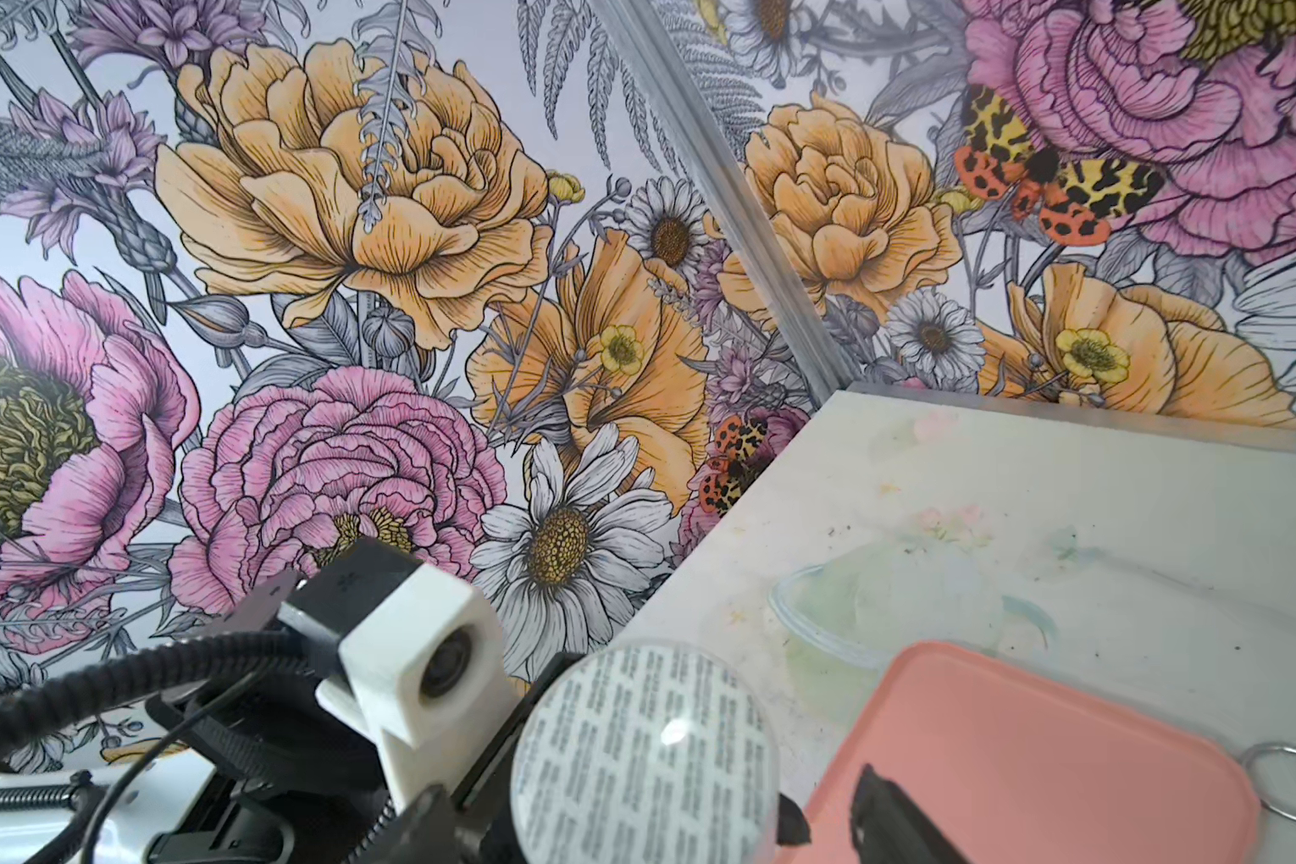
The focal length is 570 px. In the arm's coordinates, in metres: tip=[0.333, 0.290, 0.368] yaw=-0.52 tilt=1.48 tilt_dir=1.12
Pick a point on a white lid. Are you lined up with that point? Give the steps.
White lid: at (642, 787)
Going straight down, the gripper lands at: (662, 805)
Offset right in the picture ≈ -0.004 m
Offset up in the picture ≈ 0.002 m
Picture right, in the arm's axes = (cos(yaw), sin(yaw)) = (cos(-0.52), sin(-0.52)) = (0.868, -0.497)
Picture up, in the arm's axes = (-sin(yaw), cos(yaw)) = (0.497, 0.868)
Move = offset right · picture right + offset up · picture up = -0.004 · (0.868, -0.497) + 0.002 · (0.497, 0.868) = (-0.002, 0.004) m
Goal = tip + move = (0.333, 0.290) + (-0.002, 0.004) = (0.331, 0.294) m
Length of the move = √((-0.002)² + 0.004²) = 0.004 m
Lined up (within 0.02 m)? 0.004 < 0.02, so yes
